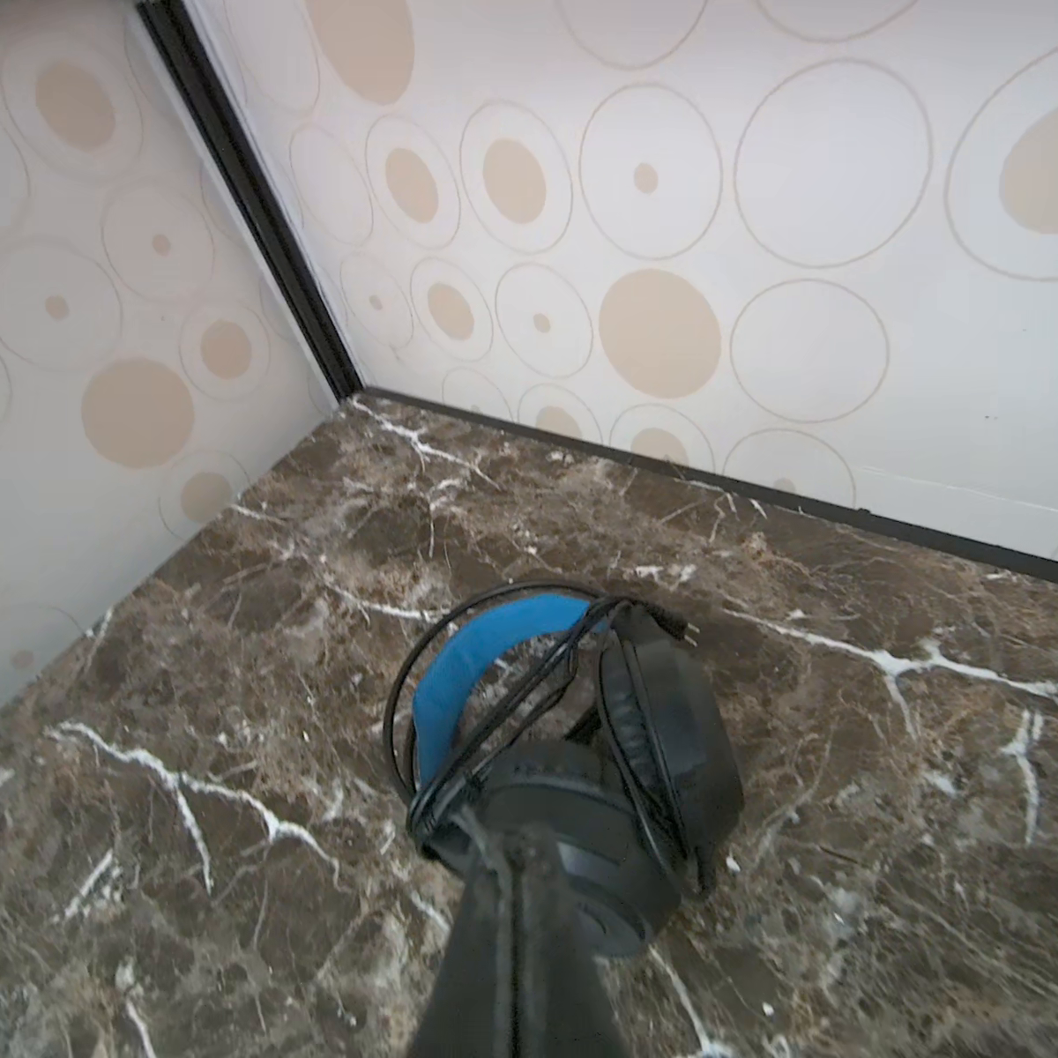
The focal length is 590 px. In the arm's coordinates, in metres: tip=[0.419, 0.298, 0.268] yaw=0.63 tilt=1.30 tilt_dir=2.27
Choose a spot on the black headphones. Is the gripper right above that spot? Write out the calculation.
Black headphones: at (633, 787)
Spot straight below the gripper: below the image
Error right in the image ≈ 0.014 m
Error up in the image ≈ 0.078 m
Image right, in the arm's axes = (cos(yaw), sin(yaw)) = (cos(0.63), sin(0.63)) = (0.808, 0.589)
Image up, in the arm's axes = (-sin(yaw), cos(yaw)) = (-0.589, 0.808)
Move = error right * image right + error up * image up = 0.014 * (0.808, 0.589) + 0.078 * (-0.589, 0.808) = (-0.035, 0.071) m
Goal = tip + move = (0.419, 0.298) + (-0.035, 0.071) = (0.384, 0.369) m
Length of the move = sqrt((-0.035)^2 + 0.071^2) = 0.079 m
Lined up (within 0.02 m)? 0.079 >= 0.02, so no
